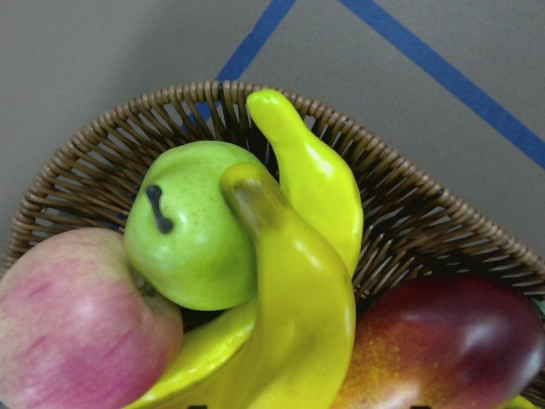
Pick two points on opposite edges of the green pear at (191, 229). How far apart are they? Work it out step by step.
Actual span ≈ 7.0 cm
Opposite edges: (187, 307), (197, 141)
Span in the image = sqrt((197 - 187)^2 + (307 - 141)^2) = 166 px
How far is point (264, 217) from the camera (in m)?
0.136
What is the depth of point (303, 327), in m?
0.137
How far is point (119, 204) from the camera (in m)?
0.212
